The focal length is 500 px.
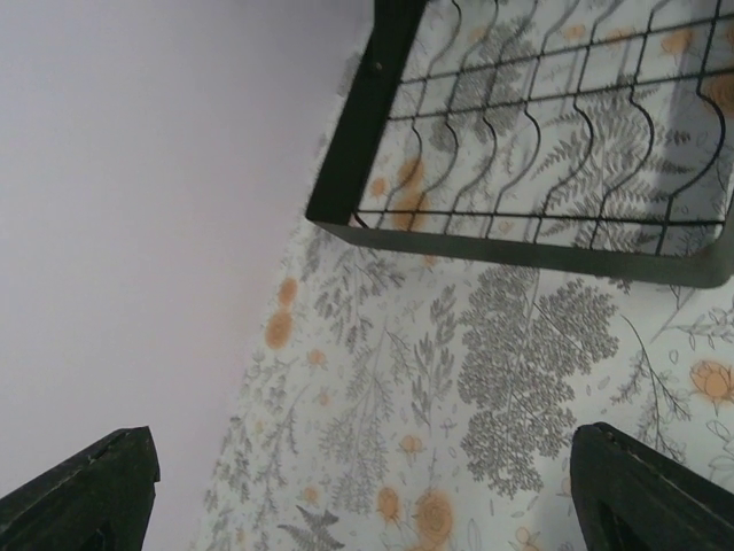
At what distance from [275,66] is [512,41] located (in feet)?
0.78

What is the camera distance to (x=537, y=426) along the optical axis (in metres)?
0.31

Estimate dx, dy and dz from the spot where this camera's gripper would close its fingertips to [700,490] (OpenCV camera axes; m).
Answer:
(0.045, -0.006, -0.030)

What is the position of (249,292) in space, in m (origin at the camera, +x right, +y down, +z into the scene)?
(-0.123, 0.017, 0.515)

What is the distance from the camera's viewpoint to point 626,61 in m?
0.35

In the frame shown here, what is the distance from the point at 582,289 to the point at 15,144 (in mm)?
410

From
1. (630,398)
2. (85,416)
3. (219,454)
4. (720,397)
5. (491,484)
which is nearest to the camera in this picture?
(720,397)

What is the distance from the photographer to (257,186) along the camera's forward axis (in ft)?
1.68

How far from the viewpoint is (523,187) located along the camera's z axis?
36.9cm

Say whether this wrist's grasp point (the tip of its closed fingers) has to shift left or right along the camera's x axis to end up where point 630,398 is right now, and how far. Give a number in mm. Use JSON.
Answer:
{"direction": "right", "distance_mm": 148}

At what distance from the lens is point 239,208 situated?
1.629 ft

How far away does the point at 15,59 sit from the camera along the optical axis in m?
0.35

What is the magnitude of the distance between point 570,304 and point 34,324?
39.1cm

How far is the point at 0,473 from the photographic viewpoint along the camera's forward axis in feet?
1.20

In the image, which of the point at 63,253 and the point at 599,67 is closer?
the point at 599,67

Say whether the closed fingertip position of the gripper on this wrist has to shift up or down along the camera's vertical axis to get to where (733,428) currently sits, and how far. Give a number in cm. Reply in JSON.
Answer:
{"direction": "down", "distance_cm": 4.1}

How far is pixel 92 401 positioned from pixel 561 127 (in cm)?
43.4

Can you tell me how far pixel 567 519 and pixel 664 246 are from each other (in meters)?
0.17

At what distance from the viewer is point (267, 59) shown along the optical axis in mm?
503

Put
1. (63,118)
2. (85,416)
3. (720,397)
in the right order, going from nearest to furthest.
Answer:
(720,397)
(63,118)
(85,416)

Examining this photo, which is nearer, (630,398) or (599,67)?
(630,398)

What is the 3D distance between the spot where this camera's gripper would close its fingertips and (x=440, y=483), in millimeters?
270

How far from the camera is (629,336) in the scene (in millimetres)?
291

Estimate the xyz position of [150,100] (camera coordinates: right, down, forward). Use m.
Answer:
(-0.188, -0.152, 0.422)

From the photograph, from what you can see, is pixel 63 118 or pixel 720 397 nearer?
pixel 720 397

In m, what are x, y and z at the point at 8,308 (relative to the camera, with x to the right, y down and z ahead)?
(-0.269, 0.024, 0.360)

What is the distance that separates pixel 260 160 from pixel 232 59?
9.9 centimetres
